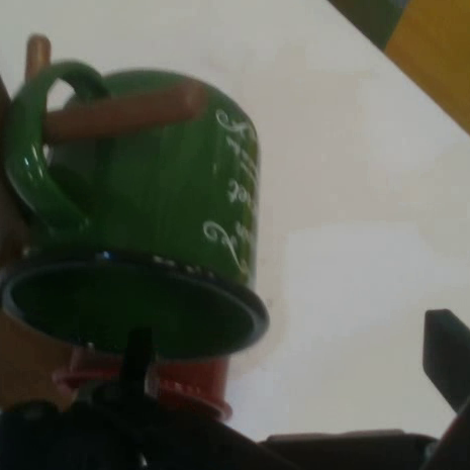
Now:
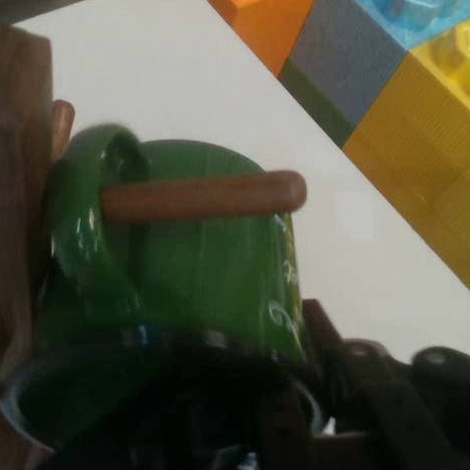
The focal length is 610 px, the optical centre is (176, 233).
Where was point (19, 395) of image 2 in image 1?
[11, 294]
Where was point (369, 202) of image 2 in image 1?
[398, 90]
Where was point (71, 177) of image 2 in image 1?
[19, 107]
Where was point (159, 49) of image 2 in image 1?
out of view
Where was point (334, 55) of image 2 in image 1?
out of view
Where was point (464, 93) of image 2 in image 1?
out of view
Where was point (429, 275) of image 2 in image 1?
[462, 157]
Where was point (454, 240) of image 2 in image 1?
out of view
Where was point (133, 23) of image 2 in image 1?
out of view
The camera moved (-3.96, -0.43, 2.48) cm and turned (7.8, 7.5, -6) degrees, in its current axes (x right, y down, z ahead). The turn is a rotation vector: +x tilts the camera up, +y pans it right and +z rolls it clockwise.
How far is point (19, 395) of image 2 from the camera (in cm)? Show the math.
Match in image 1: (11, 294)
Lens distortion: small
Corrected for the turn = (11, 294) rotated by (-7.8, -7.5, 6) degrees = (-94, 361)
Shift in x = -94 − 19 = -113 px
Pixels from centre = -94 − 176 = -270 px
Depth = (focal length × move right − pixels from centre × move ahead) / shift = (610 × (-3.96) − (-270) × 2.48) / (-113) = (-2415.6 − (-669.6)) / (-113) = -1746 / (-113) = 15.5 cm
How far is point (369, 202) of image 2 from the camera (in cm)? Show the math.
Match in image 1: (398, 90)
Lens distortion: small
Corrected for the turn = (398, 90) rotated by (-7.8, -7.5, 6) degrees = (316, 198)
Shift in x = 316 − 369 = -53 px
Pixels from centre = 316 − 176 = 140 px
Depth = (focal length × move right − pixels from centre × move ahead) / shift = (610 × (-3.96) − 140 × 2.48) / (-53) = (-2415.6 − 347.2) / (-53) = -2762.8 / (-53) = 52.1 cm
